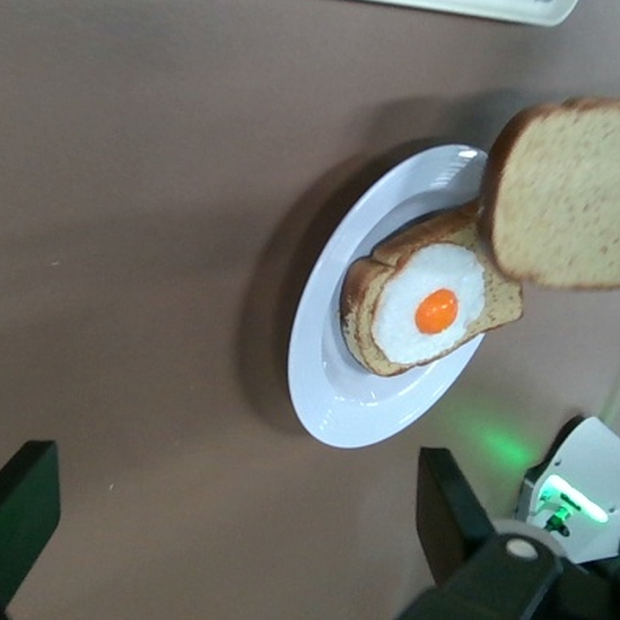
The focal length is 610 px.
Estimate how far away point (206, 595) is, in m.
0.442
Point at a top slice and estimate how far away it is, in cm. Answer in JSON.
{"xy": [592, 199], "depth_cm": 36.7}
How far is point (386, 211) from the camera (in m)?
0.358
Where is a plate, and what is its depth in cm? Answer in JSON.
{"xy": [346, 406], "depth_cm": 41.3}
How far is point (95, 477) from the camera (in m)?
0.337
